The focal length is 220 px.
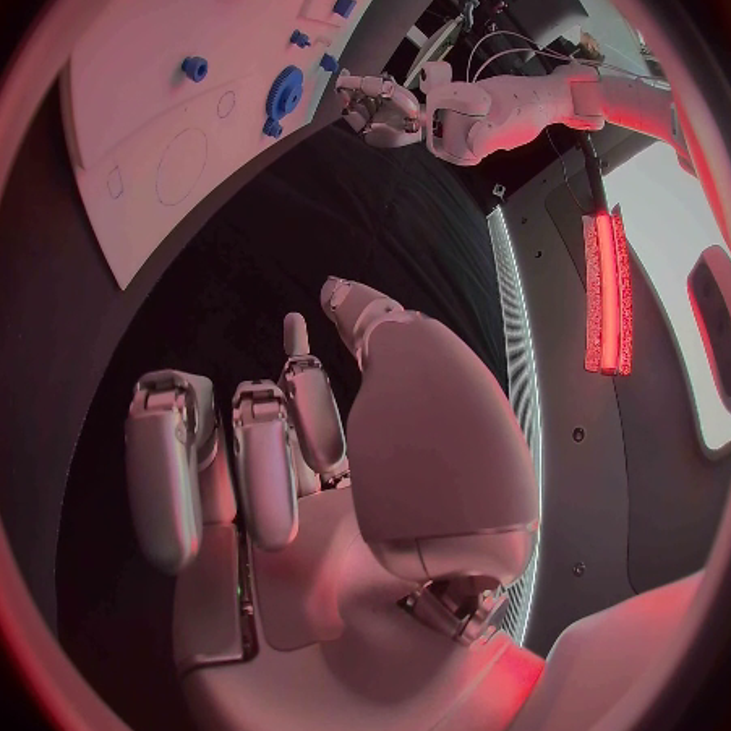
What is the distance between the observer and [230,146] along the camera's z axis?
0.558 feet

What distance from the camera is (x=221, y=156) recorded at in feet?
0.54

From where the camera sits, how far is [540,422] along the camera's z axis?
1240 millimetres

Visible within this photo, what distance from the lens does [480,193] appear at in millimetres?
2478

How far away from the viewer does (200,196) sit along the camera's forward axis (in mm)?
174

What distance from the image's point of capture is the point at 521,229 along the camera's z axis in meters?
2.04

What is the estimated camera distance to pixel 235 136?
166mm

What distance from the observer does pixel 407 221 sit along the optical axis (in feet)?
4.07
